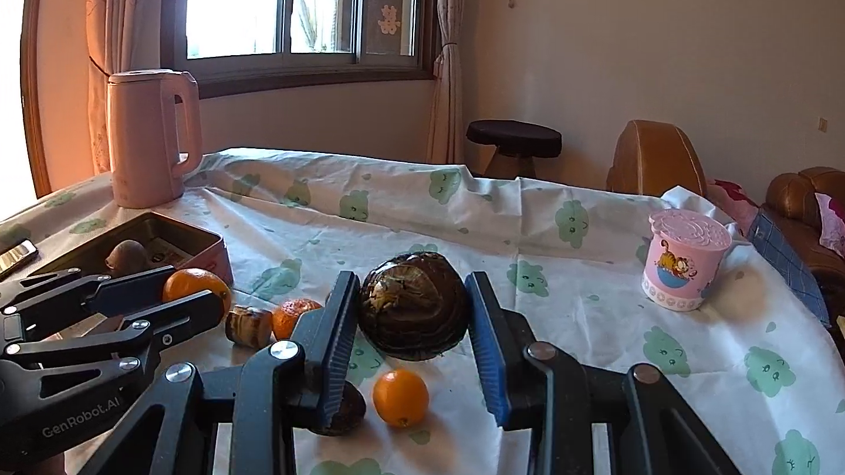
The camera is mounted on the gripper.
Query: If rows were numbered upward starting from the bottom edge, which of the dark brown round fruit near (412, 312) or the stool near (514, 139) would be in a lower-numbered row?
Result: the dark brown round fruit
Query: Which is safer from a crop that removes the bottom part of the photo, the pink cartoon cup near (684, 268) or the stool near (514, 139)?
Result: the stool
Query: If a flashlight at the pink cartoon cup near (684, 268) were aimed straight at the dark brown round fruit near (412, 312), which way across the photo would its beam point, left or right?
Result: left
Query: If the two objects were slid sideways until they lined up along the camera's line of sight, which would block the other from view, the stool near (514, 139) or the pink cartoon cup near (684, 268)?
Result: the pink cartoon cup
